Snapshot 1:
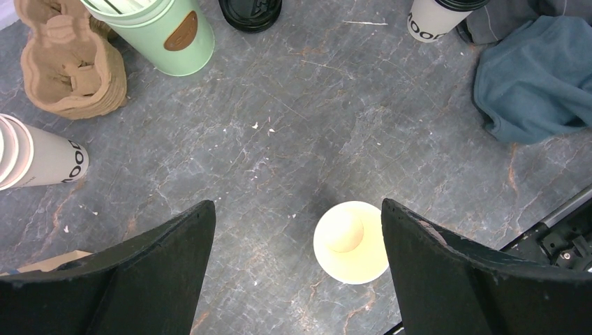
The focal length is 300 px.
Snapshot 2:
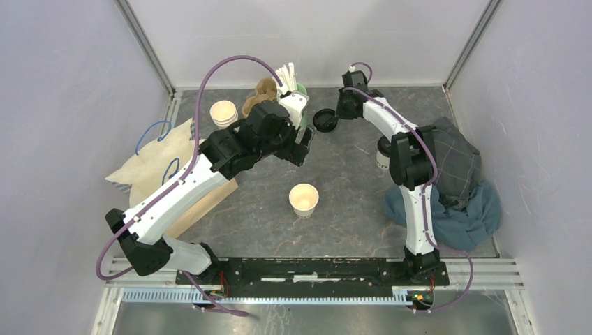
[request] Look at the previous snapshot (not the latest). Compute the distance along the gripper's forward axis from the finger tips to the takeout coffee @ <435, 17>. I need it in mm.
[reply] ~315 millimetres
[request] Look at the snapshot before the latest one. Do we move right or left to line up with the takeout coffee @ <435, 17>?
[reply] right
